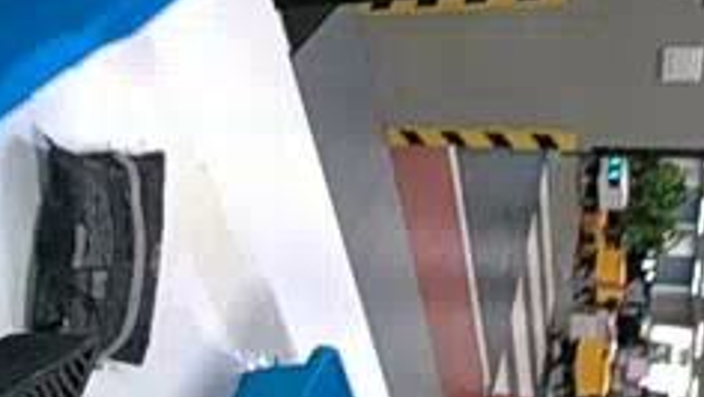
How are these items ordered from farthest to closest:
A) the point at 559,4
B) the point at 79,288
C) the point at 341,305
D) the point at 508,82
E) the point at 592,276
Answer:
the point at 592,276 → the point at 508,82 → the point at 559,4 → the point at 341,305 → the point at 79,288

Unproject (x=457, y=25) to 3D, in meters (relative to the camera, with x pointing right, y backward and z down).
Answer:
(0.404, -2.446, -0.665)

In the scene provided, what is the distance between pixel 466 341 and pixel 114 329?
14.030 ft

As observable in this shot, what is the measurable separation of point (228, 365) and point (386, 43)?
2228mm

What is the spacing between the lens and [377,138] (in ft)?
9.209

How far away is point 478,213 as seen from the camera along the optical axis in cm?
457.7

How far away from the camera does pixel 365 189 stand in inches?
107.26

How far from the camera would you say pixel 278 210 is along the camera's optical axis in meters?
0.590

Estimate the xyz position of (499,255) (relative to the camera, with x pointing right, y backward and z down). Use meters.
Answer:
(1.182, -5.264, 0.449)

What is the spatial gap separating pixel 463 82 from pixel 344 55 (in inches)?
19.72

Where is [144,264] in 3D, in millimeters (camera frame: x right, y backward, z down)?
(-123, -383, 39)

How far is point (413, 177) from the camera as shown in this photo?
10.759ft

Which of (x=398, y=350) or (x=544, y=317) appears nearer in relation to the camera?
(x=398, y=350)

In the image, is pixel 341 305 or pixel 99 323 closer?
pixel 99 323

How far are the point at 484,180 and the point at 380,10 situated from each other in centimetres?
235.5

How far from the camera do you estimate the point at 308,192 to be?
64.2 cm

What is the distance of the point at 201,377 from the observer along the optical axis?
499 mm

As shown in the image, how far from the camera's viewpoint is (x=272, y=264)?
58.5 centimetres

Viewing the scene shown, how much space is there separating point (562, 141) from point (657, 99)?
15.22 inches

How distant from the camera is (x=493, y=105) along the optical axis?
261.1 cm

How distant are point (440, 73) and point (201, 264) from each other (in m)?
2.232

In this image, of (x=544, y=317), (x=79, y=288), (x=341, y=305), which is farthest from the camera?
(x=544, y=317)

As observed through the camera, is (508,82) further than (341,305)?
Yes
